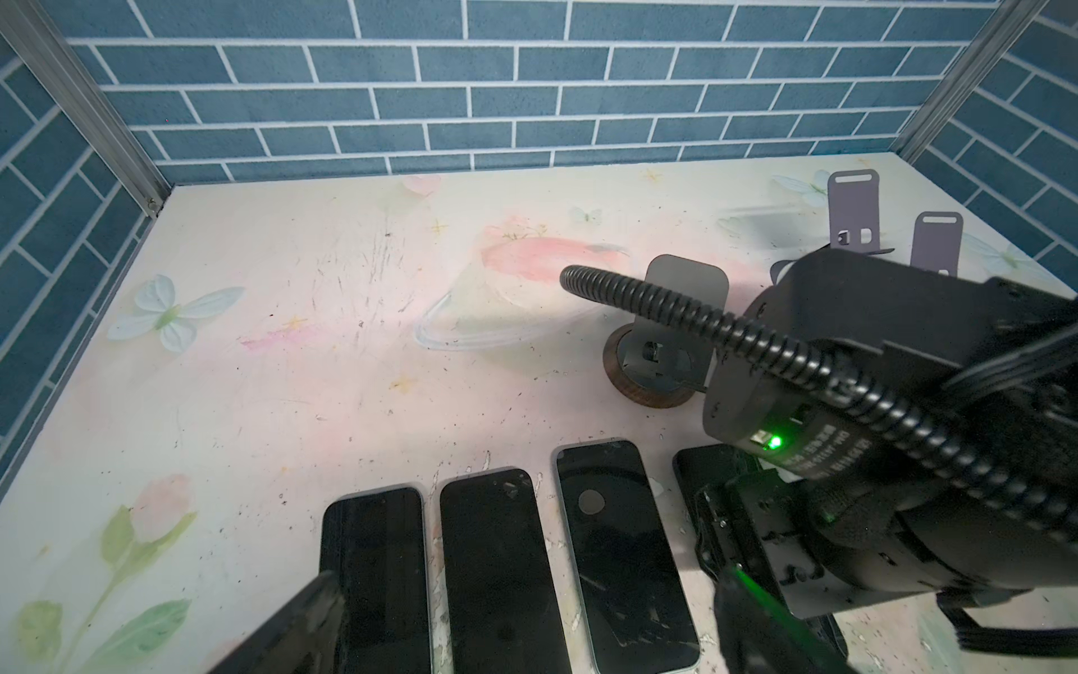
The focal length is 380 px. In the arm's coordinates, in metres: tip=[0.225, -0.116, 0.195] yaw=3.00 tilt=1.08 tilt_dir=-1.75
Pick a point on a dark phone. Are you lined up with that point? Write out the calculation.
Dark phone: at (372, 527)
Where the gripper would land, going straight down: (499, 631)
Gap right in the image ≈ -0.093 m
Gap up in the image ≈ 0.060 m
Image right, in the arm's axes = (cos(yaw), sin(yaw)) = (cos(3.00), sin(3.00)) = (-0.990, 0.141)
Image up, in the arm's axes = (-sin(yaw), cos(yaw)) = (-0.141, -0.990)
Move = gap right × image right + gap up × image up = -0.093 × (-0.990, 0.141) + 0.060 × (-0.141, -0.990) = (0.084, -0.073) m
Target = tip + move = (0.225, -0.116) + (0.084, -0.073) = (0.309, -0.189) m
Distance to move = √(0.084² + (-0.073)²) = 0.111 m
Lined up (within 0.02 m)? 0.111 ≥ 0.02, so no
